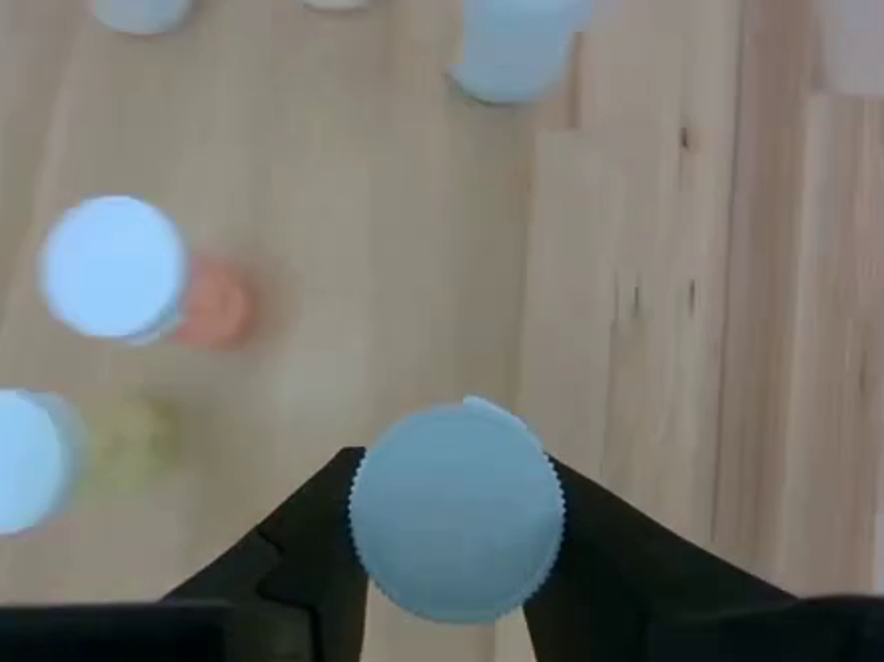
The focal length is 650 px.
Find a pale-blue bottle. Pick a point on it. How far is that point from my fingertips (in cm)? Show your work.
Where the fingertips would meet: pixel (433, 478), depth ≈ 11.0 cm
Pale-blue bottle: pixel (455, 511), depth ≈ 7.7 cm
Ahead = object depth - fingertip depth = 7.7 - 11.0 = -3.3 cm
Right of the fingertips ≈ 0.0 cm
Down from the fingertips ≈ -0.2 cm
Straight-line distance = √(ahead² + right² + down²) = √((-3.3)² + 0.0² + (-0.2)²) = 3.3 cm
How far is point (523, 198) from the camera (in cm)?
32.3
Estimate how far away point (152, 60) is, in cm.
18.1
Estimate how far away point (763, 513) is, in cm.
31.0
